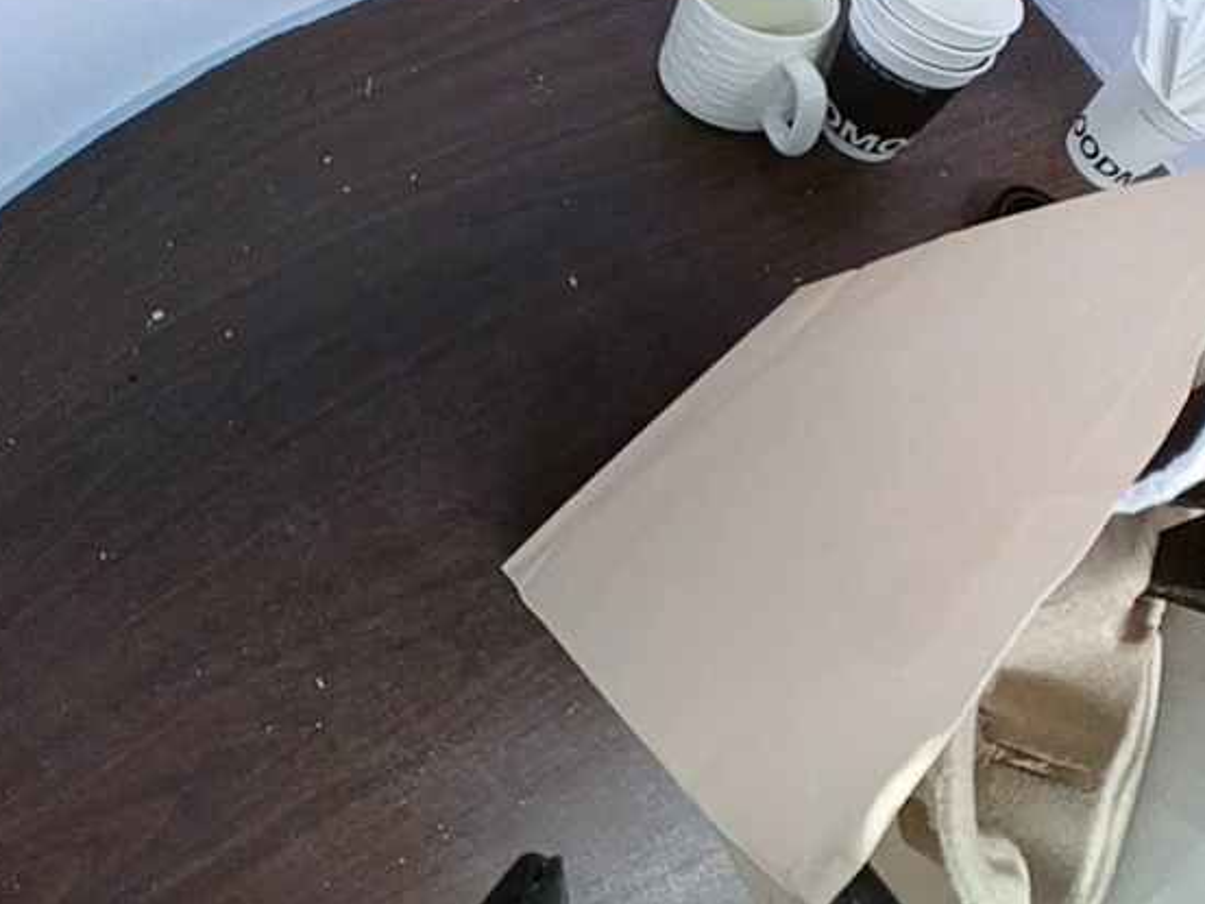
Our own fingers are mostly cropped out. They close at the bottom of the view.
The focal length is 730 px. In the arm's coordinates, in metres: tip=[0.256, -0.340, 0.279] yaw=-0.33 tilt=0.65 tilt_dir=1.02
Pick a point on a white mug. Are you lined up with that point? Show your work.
White mug: pixel (731, 38)
Spot straight below the gripper: (602, 728)
Offset right in the image ≈ 0.050 m
Offset up in the image ≈ 0.361 m
Image right, in the arm's axes = (cos(yaw), sin(yaw)) = (cos(-0.33), sin(-0.33)) = (0.946, -0.324)
Image up, in the arm's axes = (-sin(yaw), cos(yaw)) = (0.324, 0.946)
Move = offset right · image right + offset up · image up = 0.050 · (0.946, -0.324) + 0.361 · (0.324, 0.946) = (0.164, 0.325) m
Target = tip + move = (0.256, -0.340) + (0.164, 0.325) = (0.420, -0.015) m
Length of the move = √(0.164² + 0.325²) = 0.364 m
Lined up (within 0.02 m)? 0.364 ≥ 0.02, so no
